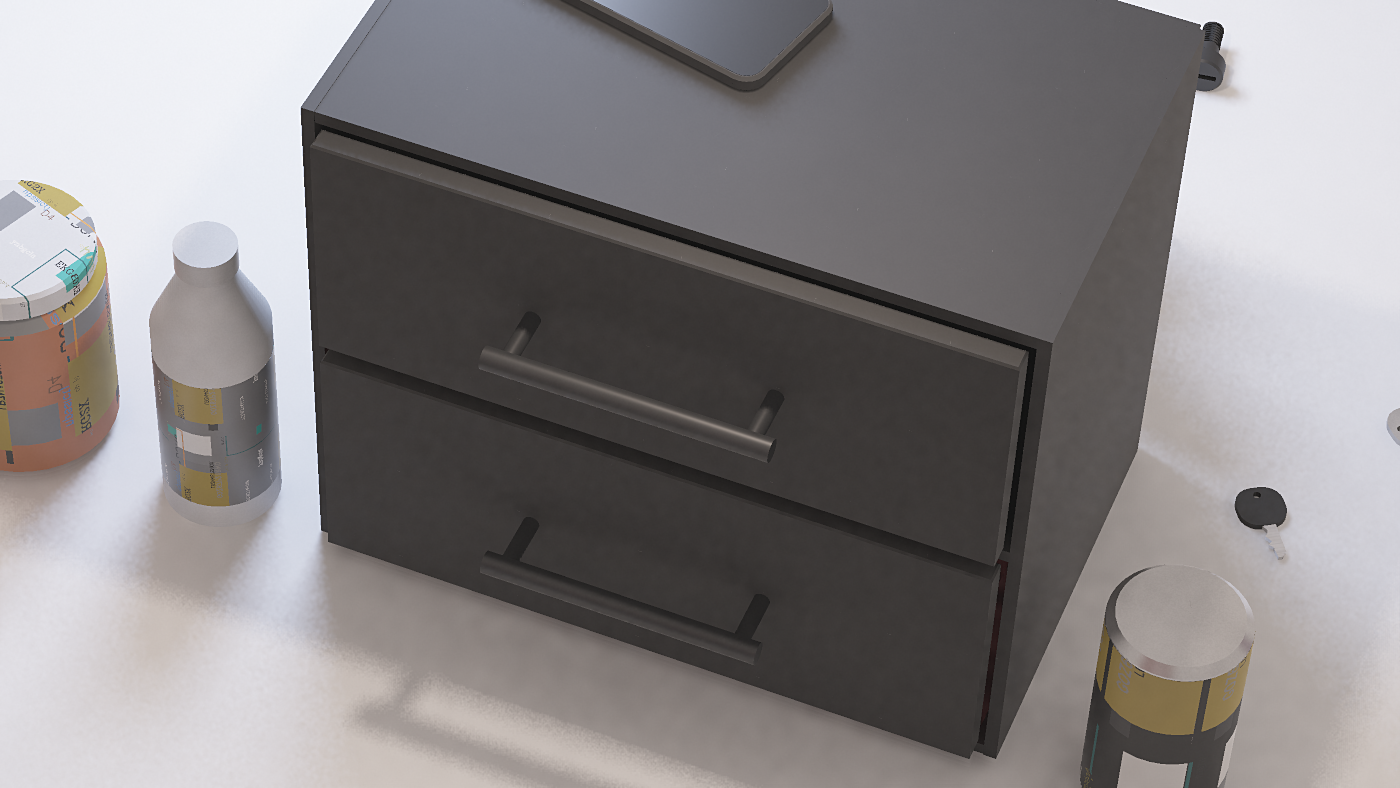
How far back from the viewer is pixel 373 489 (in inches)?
78.48

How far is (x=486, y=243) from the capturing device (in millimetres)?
1842

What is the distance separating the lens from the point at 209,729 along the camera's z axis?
1967 millimetres

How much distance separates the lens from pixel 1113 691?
1884 millimetres

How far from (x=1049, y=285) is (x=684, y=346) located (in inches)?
6.40

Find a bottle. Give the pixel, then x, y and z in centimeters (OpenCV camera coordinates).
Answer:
(215, 383), at (-22.4, -0.5, 197.6)

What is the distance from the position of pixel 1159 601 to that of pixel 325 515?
41.5cm

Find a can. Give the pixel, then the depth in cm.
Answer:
(1168, 681), 185.6 cm

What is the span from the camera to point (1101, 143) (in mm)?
1848

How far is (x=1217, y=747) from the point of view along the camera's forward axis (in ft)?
6.239

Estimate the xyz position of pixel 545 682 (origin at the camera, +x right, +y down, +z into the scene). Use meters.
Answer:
(-0.072, 0.134, 1.993)

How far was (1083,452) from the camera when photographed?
1938 millimetres

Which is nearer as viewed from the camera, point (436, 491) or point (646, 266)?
point (646, 266)

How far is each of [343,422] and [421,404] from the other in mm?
50

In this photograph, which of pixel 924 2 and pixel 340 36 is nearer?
pixel 924 2

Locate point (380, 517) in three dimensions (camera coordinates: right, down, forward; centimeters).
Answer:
(-15.0, 5.8, 200.6)

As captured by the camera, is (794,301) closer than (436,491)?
Yes

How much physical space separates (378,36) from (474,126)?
0.071 m

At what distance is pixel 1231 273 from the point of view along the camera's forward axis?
218.9 centimetres
